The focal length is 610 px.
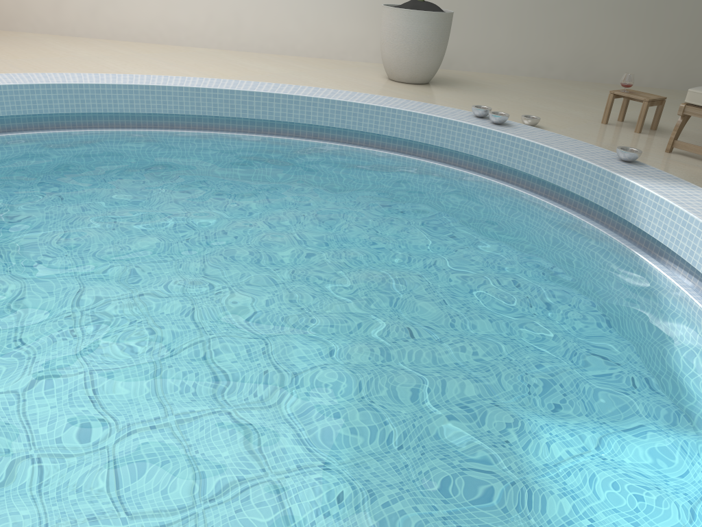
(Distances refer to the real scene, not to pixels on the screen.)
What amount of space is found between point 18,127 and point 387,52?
3.13 meters

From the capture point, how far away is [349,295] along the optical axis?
8.33 feet

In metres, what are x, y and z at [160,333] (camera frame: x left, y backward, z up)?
(0.68, -2.18, -0.25)

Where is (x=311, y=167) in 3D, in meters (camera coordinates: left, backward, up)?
(0.26, -4.03, 0.64)

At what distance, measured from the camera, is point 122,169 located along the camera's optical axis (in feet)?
12.1

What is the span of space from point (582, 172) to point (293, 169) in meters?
1.77

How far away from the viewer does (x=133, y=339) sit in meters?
2.13

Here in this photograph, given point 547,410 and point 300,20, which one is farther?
point 300,20

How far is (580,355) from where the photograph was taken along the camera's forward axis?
228 cm

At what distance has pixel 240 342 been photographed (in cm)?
217

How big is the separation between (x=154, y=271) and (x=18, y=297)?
20.4 inches

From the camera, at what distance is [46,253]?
264cm

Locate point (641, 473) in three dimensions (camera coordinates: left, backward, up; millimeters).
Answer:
(-838, -1755, -605)

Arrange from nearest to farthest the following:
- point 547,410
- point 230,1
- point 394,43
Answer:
point 547,410, point 394,43, point 230,1

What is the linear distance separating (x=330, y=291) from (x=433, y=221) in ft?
3.36

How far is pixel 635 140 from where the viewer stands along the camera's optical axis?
14.5 feet

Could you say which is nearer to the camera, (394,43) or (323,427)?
(323,427)

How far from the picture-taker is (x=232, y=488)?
158cm

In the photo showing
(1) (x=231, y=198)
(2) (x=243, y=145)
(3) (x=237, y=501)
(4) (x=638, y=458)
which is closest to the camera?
(3) (x=237, y=501)

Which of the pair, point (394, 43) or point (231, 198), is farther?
point (394, 43)

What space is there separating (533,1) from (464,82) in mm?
1279

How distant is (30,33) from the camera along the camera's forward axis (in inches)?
252

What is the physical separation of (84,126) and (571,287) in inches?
138
